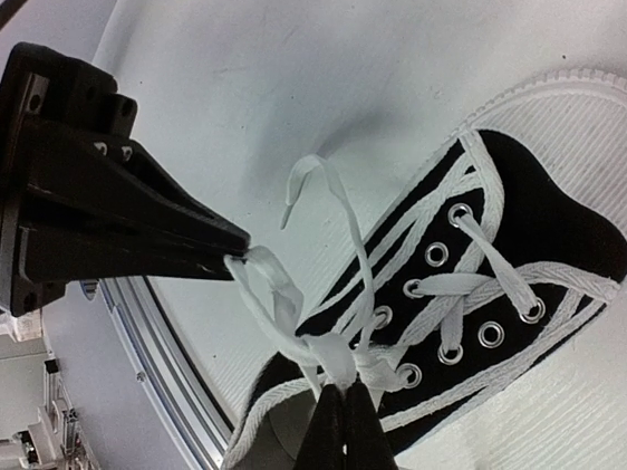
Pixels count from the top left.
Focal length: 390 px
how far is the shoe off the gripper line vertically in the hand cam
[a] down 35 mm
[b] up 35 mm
[b] up 35 mm
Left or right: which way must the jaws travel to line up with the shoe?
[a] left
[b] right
[b] right
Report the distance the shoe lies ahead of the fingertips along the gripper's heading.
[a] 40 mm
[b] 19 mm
[a] 40 mm
